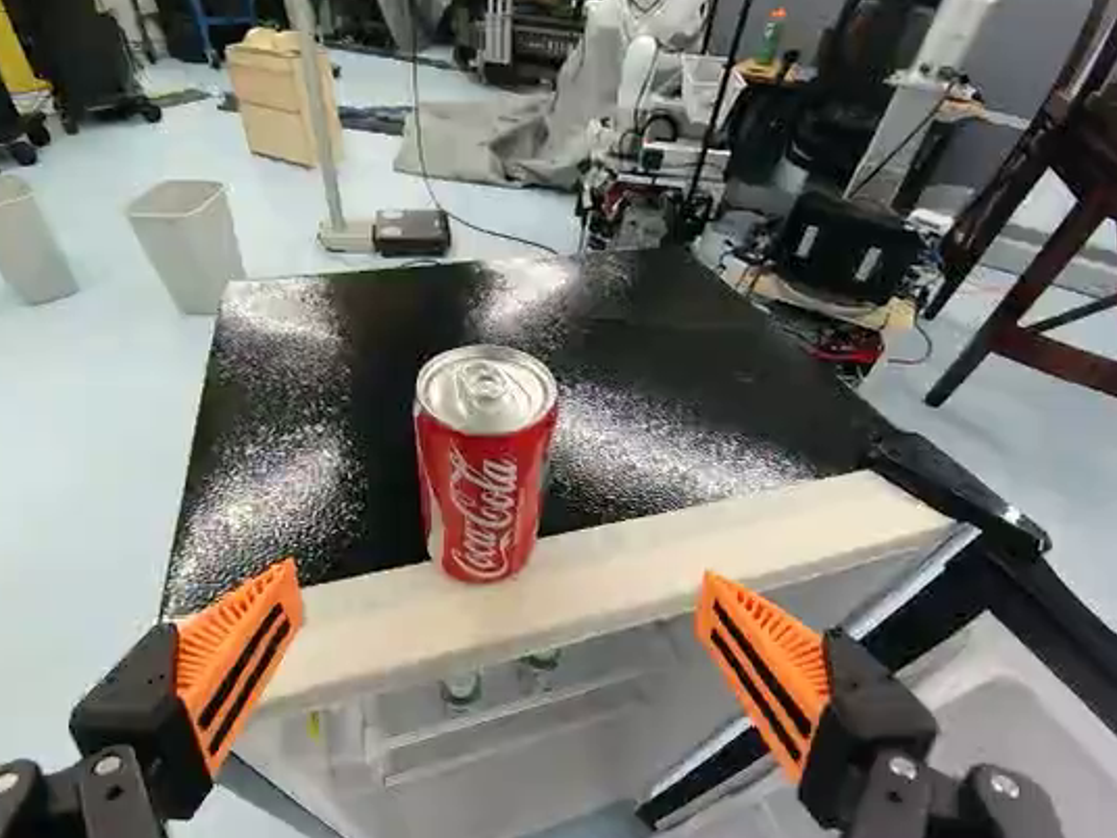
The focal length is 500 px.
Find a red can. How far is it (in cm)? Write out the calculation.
Location: (488, 399)
Edges: (418, 455), (544, 471)
Size in the image = sqrt((544 - 418)**2 + (471 - 455)**2) = 127 px
True size ~ 5.2 cm
Depth = focal length * true size / size in the image = 500 * 5.2 / 127 = 20.5 cm
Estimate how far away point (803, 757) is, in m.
0.12
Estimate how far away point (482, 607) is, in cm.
24.1
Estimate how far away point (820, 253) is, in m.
1.34
